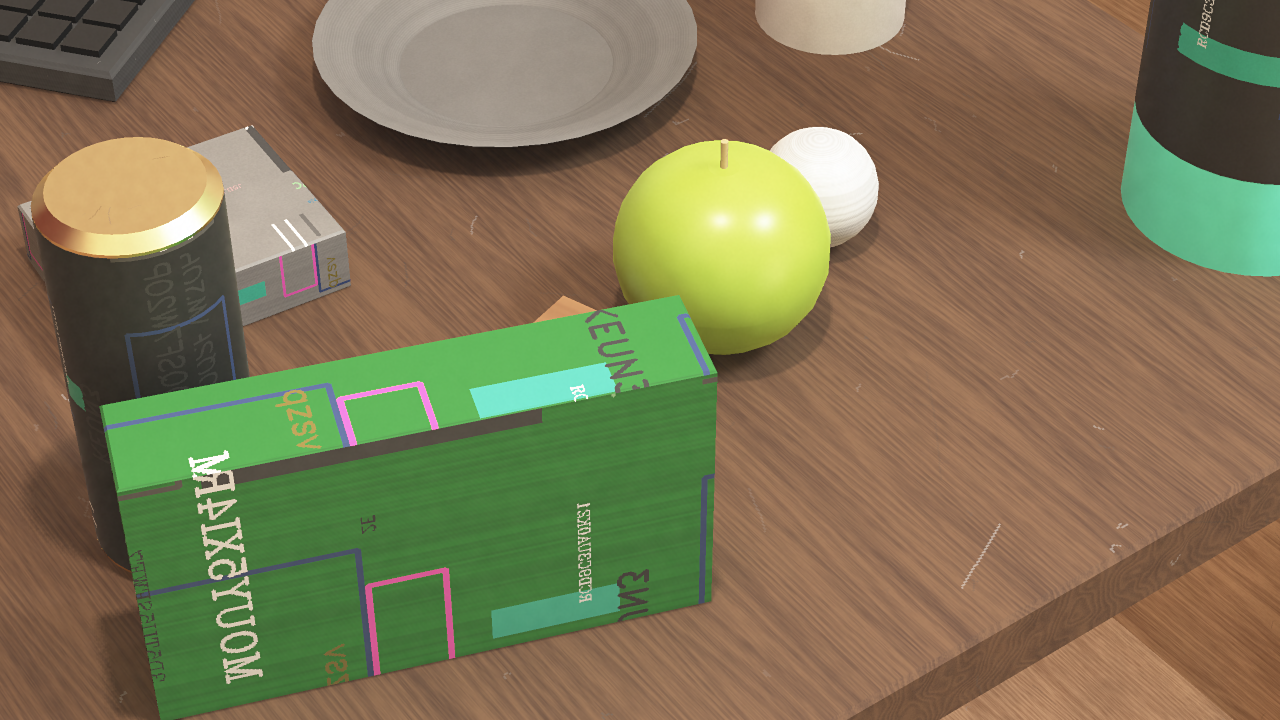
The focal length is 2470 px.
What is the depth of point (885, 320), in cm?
85.0
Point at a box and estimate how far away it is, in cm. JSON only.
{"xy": [417, 503], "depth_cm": 68.7}
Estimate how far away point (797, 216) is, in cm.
80.1
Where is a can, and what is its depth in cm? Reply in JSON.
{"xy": [135, 289], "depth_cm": 67.6}
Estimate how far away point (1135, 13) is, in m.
1.470
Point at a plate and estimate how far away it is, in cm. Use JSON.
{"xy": [503, 64], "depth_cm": 96.0}
